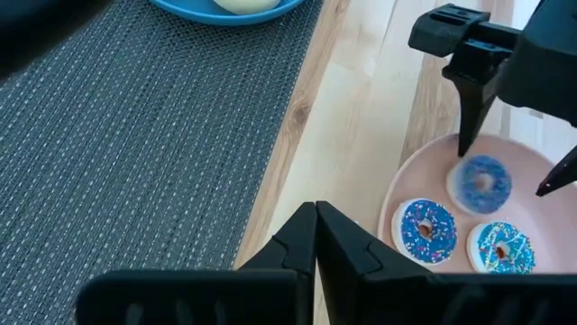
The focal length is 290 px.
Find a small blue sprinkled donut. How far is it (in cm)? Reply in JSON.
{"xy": [424, 229], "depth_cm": 21.7}
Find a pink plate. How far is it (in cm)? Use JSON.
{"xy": [544, 216], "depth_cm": 24.7}
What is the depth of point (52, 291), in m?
0.19
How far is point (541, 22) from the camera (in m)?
0.12
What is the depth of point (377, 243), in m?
0.07
